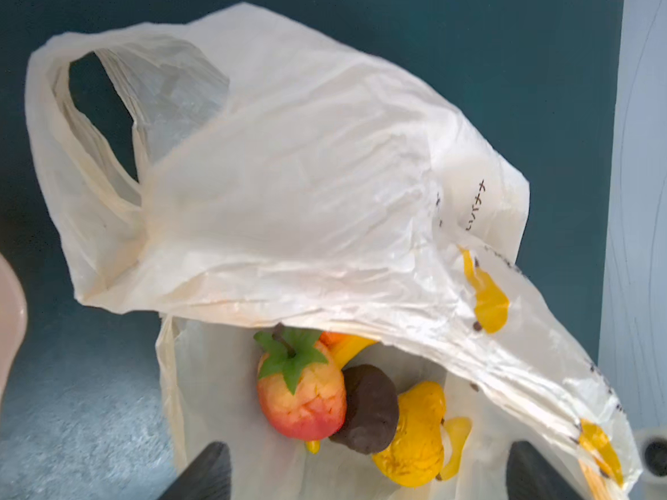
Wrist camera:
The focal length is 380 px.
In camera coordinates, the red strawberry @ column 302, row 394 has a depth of 10 in.
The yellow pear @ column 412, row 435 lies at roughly 11 in from the camera.
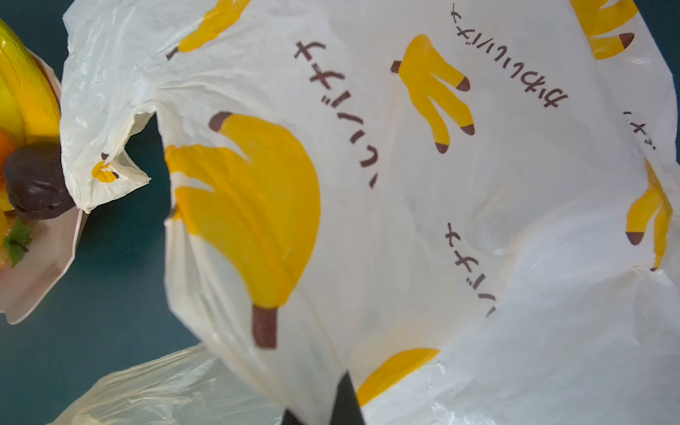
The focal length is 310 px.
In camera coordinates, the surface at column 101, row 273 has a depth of 13 in.
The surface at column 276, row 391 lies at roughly 3 in from the camera.
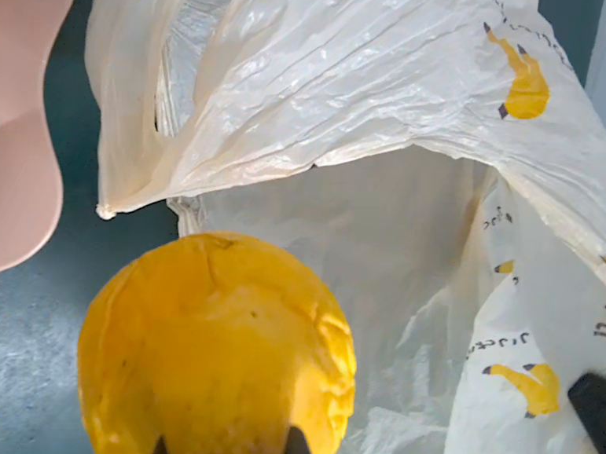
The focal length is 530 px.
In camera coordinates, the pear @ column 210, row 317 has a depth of 4 in.
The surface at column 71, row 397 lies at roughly 11 in from the camera.
